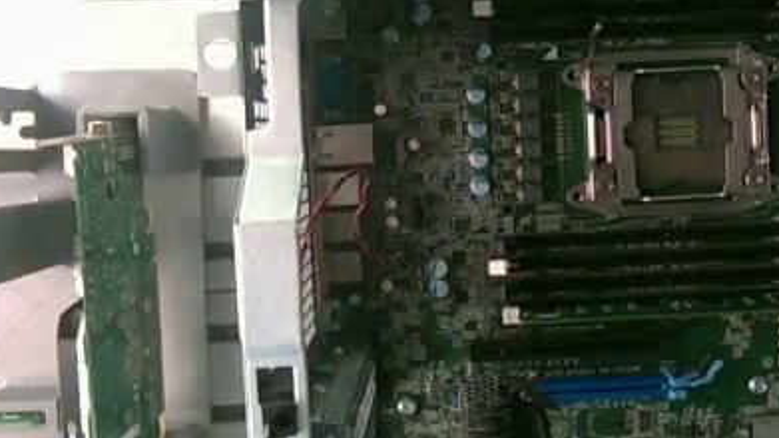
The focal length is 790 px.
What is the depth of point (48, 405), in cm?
34.7
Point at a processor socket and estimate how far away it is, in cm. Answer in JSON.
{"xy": [674, 118], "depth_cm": 36.0}
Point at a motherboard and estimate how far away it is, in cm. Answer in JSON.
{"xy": [638, 212], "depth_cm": 36.0}
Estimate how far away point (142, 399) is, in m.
0.337
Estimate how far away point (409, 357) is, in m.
0.362
